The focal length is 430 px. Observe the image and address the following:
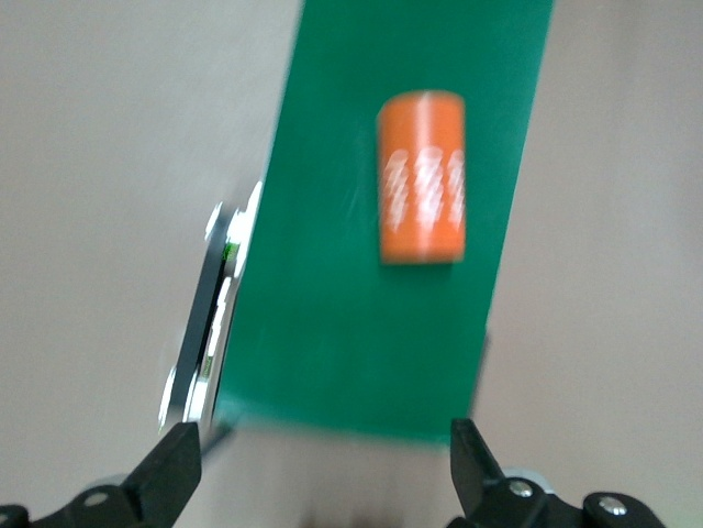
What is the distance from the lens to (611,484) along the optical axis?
0.360m

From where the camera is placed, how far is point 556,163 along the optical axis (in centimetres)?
34.5

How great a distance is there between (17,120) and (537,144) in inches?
14.79

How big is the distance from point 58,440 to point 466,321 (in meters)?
0.284

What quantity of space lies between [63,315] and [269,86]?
21.3 cm

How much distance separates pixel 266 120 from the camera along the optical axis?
30.6 centimetres

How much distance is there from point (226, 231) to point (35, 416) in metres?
0.184

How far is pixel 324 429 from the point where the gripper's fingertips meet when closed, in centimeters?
9.3

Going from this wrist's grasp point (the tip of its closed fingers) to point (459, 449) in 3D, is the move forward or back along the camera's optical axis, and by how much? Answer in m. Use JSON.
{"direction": "back", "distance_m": 0.029}

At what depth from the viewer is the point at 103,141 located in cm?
28.8

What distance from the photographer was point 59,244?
285 mm

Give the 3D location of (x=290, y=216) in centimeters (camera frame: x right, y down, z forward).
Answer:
(-3.6, -3.0, 24.1)

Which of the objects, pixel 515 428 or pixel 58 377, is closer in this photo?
pixel 58 377

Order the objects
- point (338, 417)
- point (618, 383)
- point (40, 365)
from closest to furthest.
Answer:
point (338, 417)
point (40, 365)
point (618, 383)

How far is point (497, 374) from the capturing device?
1.116ft

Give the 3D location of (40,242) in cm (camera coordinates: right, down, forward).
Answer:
(-21.1, -1.8, 28.2)

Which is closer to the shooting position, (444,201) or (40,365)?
(444,201)

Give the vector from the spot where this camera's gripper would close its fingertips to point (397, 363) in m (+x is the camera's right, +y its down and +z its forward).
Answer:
(0.035, -0.006, 0.089)

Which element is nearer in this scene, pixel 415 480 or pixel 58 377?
pixel 58 377

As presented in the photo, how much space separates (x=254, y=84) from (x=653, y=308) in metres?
0.373

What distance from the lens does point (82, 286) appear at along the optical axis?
288 mm

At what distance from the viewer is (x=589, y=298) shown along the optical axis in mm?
352

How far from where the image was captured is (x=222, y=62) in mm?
299

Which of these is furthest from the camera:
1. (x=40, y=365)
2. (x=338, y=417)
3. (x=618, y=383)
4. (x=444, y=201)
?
(x=618, y=383)

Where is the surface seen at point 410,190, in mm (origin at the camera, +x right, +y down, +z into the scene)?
(30, -42, 229)

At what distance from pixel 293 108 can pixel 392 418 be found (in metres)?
0.190

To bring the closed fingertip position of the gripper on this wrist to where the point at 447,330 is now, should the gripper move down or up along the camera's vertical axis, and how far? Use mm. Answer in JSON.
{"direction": "up", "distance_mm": 25}
